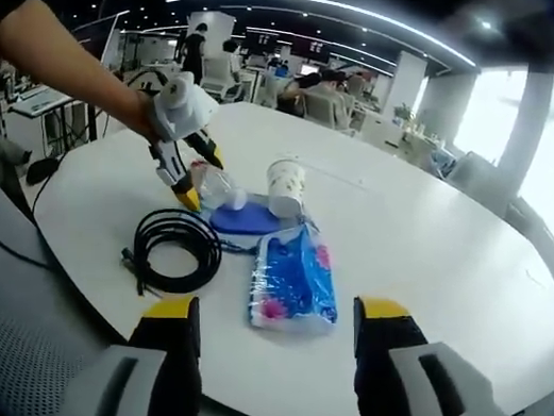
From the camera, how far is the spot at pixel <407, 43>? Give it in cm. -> roughly 341.0 cm
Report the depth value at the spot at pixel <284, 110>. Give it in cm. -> roughly 238.3 cm
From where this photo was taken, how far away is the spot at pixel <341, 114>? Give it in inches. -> roughly 81.2 in
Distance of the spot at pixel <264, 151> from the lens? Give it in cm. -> roughly 62.7 cm
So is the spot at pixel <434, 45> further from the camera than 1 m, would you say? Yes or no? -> yes
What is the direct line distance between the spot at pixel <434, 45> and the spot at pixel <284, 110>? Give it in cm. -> roughly 407.6 cm
